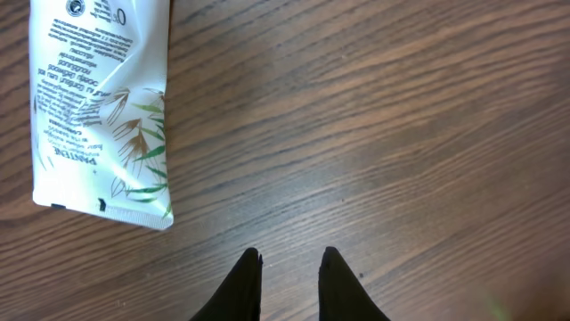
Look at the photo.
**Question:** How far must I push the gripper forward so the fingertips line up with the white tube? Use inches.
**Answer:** Close to 2.0 in.

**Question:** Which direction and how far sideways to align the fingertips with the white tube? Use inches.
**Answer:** 3.1 in to the left to line up with the white tube.

